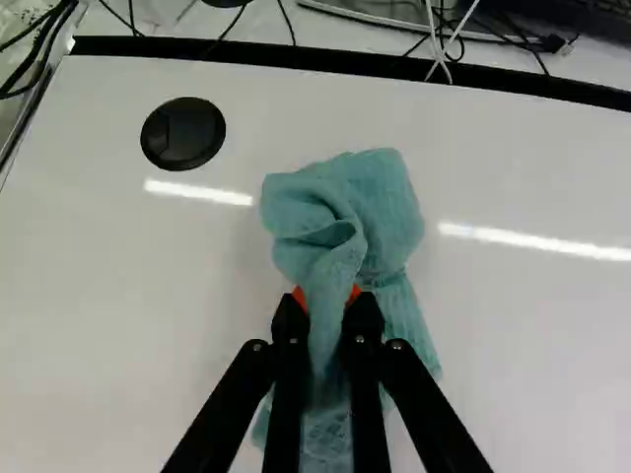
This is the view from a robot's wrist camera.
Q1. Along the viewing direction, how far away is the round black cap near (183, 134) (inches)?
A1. 9.5 inches

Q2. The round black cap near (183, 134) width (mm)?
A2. 89 millimetres

